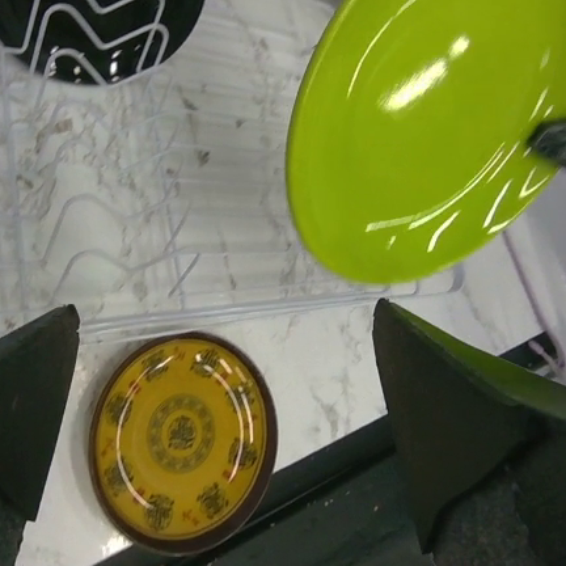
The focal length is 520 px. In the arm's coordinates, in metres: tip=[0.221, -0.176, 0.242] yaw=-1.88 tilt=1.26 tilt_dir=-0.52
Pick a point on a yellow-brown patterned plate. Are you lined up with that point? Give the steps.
Yellow-brown patterned plate: at (184, 438)
Going straight down, the gripper lands at: (37, 375)
Error right in the picture ~ 0.107 m
Error up in the picture ~ -0.040 m
Picture right, in the arm's axes = (cos(yaw), sin(yaw)) = (cos(-1.88), sin(-1.88)) = (-0.304, -0.953)
Picture up, in the arm's axes = (-sin(yaw), cos(yaw)) = (0.953, -0.304)
Move = error right * picture right + error up * picture up = 0.107 * (-0.304, -0.953) + (-0.040) * (0.953, -0.304) = (-0.071, -0.090) m
New position = tip + move = (0.221, -0.176) + (-0.071, -0.090) = (0.150, -0.266) m
Length of the move = sqrt((-0.071)**2 + (-0.090)**2) = 0.115 m
Lined up (within 0.02 m)? 0.115 >= 0.02, so no
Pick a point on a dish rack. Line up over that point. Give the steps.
Dish rack: at (22, 193)
Going straight down, the gripper lands at: (37, 375)
Error right in the picture ~ -0.025 m
Error up in the picture ~ 0.122 m
Picture right, in the arm's axes = (cos(yaw), sin(yaw)) = (cos(-1.88), sin(-1.88)) = (-0.304, -0.953)
Picture up, in the arm's axes = (-sin(yaw), cos(yaw)) = (0.953, -0.304)
Move = error right * picture right + error up * picture up = -0.025 * (-0.304, -0.953) + 0.122 * (0.953, -0.304) = (0.124, -0.013) m
New position = tip + move = (0.221, -0.176) + (0.124, -0.013) = (0.345, -0.189) m
Length of the move = sqrt(0.124**2 + (-0.013)**2) = 0.125 m
Lined up to begin with (within 0.02 m)? 0.125 >= 0.02, so no
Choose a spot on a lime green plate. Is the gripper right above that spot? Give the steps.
Lime green plate: at (465, 41)
Going straight down, the gripper lands at: (37, 375)
Error right in the picture ~ 0.084 m
Error up in the picture ~ 0.110 m
Picture right, in the arm's axes = (cos(yaw), sin(yaw)) = (cos(-1.88), sin(-1.88)) = (-0.304, -0.953)
Picture up, in the arm's axes = (-sin(yaw), cos(yaw)) = (0.953, -0.304)
Move = error right * picture right + error up * picture up = 0.084 * (-0.304, -0.953) + 0.110 * (0.953, -0.304) = (0.079, -0.113) m
New position = tip + move = (0.221, -0.176) + (0.079, -0.113) = (0.300, -0.289) m
Length of the move = sqrt(0.079**2 + (-0.113)**2) = 0.138 m
Lined up (within 0.02 m)? 0.138 >= 0.02, so no
